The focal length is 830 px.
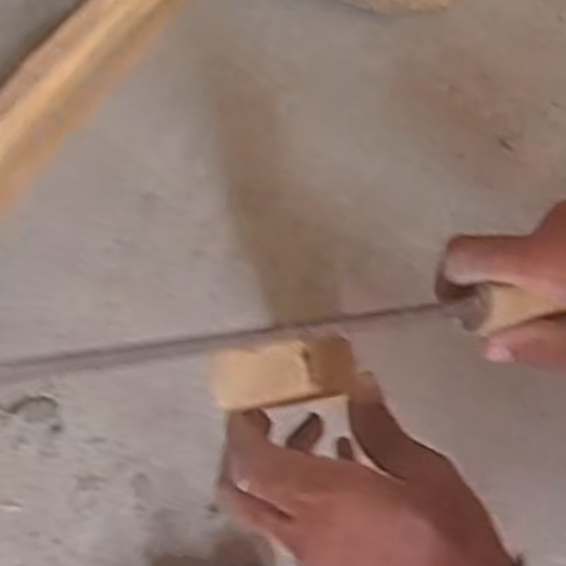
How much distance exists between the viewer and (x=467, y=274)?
0.37 metres

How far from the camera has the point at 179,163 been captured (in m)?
0.54

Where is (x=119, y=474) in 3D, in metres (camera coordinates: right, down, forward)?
(-0.091, 0.106, 0.520)

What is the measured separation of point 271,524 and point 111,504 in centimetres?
16.9

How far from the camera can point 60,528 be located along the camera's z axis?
0.52 meters

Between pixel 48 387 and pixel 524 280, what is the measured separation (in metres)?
0.30

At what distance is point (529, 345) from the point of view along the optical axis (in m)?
0.37

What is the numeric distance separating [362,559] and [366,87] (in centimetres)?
29.6

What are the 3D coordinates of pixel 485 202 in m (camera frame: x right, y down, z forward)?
(0.129, -0.051, 0.516)

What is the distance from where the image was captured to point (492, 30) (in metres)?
0.52

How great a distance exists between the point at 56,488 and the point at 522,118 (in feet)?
1.18

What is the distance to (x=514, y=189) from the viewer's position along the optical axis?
1.687 feet

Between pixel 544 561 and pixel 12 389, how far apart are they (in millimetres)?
323

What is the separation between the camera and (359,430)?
0.39 m

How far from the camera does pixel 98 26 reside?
1.757 feet

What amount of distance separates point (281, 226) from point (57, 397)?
6.54 inches

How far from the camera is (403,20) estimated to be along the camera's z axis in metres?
0.53

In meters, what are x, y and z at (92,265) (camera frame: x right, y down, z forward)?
(-0.117, -0.014, 0.542)
